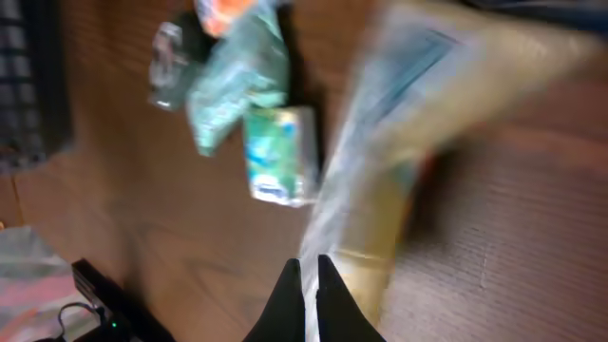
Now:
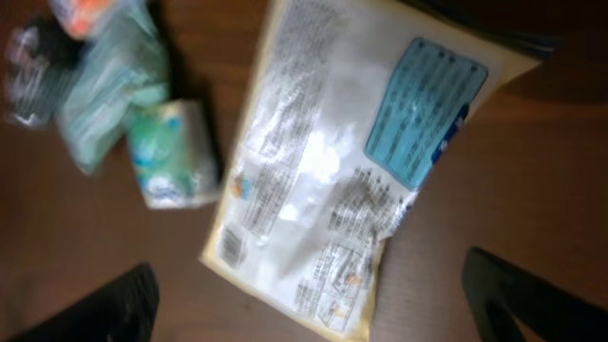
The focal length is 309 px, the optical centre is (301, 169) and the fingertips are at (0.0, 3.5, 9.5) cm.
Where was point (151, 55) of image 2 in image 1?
[276, 62]
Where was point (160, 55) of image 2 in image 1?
[283, 60]
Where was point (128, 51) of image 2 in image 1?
[256, 55]
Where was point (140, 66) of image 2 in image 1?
[264, 71]
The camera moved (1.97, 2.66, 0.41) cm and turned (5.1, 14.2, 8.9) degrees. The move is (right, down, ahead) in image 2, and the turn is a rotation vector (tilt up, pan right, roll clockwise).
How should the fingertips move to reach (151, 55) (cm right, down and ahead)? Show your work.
Match in image 1: (276, 62)
Lens distortion: small
Without the rotation = (276, 62) rotated by (-5.1, -14.2, -8.9) degrees = (183, 98)
Parallax in y = 98 - 55 = 43 px
Pixels from centre = 98 - 169 = -71 px
Depth = (focal length * move down - pixels from centre * move ahead) / parallax = (309 * 2.66 - (-71) * 0.41) / 43 = (821.94 - (-29.11)) / 43 = 851.05 / 43 = 19.8 cm
Right of the camera = (x - centre x) * depth / focal length = (151 - 301) * 19.8 / 309 = -9.6 cm
Down from the camera = (y - centre y) * depth / focal length = (55 - 169) * 19.8 / 309 = -7.3 cm
Offset = (right, down, depth) - fingertips = (-9.6, -7.3, 19.8) - (0.0, 3.5, 9.5) = (-9.6, -10.8, 10.3) cm
Would the fingertips close on that exact spot? no
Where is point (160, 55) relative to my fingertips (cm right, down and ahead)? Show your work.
Match in image 1: (283, 60)
Lens distortion: small
Without the rotation = (283, 60) rotated by (-5.1, -14.2, -8.9) degrees = (190, 95)
Parallax in y = 95 - 55 = 40 px
Pixels from centre = 95 - 169 = -74 px
Depth = (focal length * move down - pixels from centre * move ahead) / parallax = (309 * 2.66 - (-74) * 0.41) / 40 = (821.94 - (-30.34)) / 40 = 852.28 / 40 = 21.3 cm
Right of the camera = (x - centre x) * depth / focal length = (160 - 301) * 21.3 / 309 = -9.7 cm
Down from the camera = (y - centre y) * depth / focal length = (55 - 169) * 21.3 / 309 = -7.9 cm
Offset = (right, down, depth) - fingertips = (-9.7, -7.9, 21.3) - (0.0, 3.5, 9.5) = (-9.7, -11.4, 11.8) cm
Would the fingertips close on that exact spot? no
